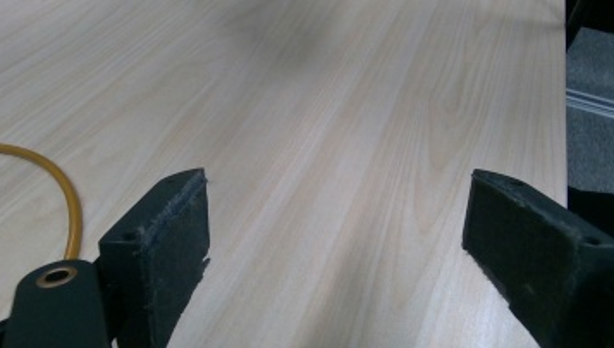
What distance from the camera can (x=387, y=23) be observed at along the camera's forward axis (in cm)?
30.6

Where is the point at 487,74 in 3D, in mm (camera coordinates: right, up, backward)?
(130, 71, -267)

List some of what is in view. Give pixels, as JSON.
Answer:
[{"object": "wire stand", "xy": [61, 185]}]

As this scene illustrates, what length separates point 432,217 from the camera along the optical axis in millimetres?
193

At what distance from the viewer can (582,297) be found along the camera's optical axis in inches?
2.68

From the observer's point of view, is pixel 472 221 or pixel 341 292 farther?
pixel 341 292

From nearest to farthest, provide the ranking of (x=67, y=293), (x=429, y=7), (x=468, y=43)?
1. (x=67, y=293)
2. (x=468, y=43)
3. (x=429, y=7)

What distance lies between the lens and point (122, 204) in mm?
195

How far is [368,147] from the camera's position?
0.729ft

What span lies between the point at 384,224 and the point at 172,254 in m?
0.132

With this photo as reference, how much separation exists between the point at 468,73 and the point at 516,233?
0.216m

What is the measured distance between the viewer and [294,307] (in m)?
0.164

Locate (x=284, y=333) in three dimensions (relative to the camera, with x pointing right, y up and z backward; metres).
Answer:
(-0.009, -0.067, -0.158)

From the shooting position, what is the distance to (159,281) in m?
0.071

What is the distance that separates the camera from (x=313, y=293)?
0.552 feet

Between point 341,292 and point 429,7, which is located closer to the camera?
point 341,292

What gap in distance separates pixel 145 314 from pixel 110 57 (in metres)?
0.258

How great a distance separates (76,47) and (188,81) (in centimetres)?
10.1
